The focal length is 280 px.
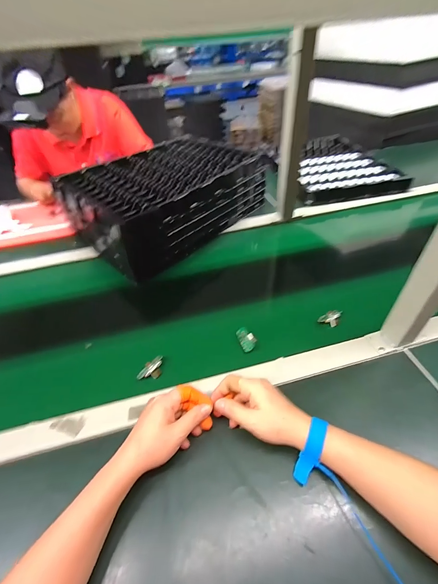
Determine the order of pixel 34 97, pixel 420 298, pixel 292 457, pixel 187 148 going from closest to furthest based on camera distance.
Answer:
pixel 292 457, pixel 420 298, pixel 34 97, pixel 187 148

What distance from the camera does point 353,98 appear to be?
1.062 m

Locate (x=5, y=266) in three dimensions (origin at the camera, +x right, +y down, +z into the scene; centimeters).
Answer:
(-61.3, -7.2, 79.3)

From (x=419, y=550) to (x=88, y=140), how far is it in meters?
1.142

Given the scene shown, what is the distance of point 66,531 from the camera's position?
271mm

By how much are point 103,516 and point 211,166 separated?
737 millimetres

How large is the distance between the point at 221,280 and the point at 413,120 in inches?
40.04

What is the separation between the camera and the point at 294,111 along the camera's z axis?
23.68 inches

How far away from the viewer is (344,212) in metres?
0.869

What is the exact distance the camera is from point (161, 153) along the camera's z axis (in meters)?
0.827

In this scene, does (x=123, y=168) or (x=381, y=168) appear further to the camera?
(x=381, y=168)

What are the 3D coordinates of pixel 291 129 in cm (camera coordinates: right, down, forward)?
(16.4, -36.8, 62.6)

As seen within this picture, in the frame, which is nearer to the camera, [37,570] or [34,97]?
[37,570]

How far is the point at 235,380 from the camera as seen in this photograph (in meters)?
0.372

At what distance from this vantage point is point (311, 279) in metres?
1.333

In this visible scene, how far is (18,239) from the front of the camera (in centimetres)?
81.5

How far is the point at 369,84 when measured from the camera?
1031 millimetres

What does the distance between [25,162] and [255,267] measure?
824 mm

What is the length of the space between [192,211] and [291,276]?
810 mm

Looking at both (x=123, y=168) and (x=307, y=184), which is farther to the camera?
(x=307, y=184)

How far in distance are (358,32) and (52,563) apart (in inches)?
58.37

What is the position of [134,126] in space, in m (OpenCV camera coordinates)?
(-0.278, -0.546, 0.912)

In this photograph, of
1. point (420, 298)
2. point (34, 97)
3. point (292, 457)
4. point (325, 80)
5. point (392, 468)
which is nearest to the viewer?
point (392, 468)
